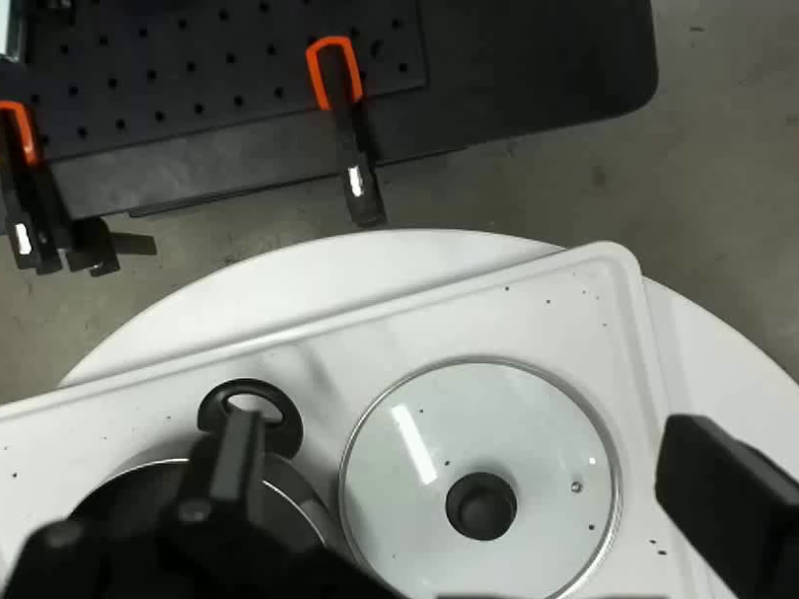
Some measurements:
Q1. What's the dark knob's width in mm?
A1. approximately 58mm

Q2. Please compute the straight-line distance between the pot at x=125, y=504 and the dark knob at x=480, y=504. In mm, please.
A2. approximately 324mm

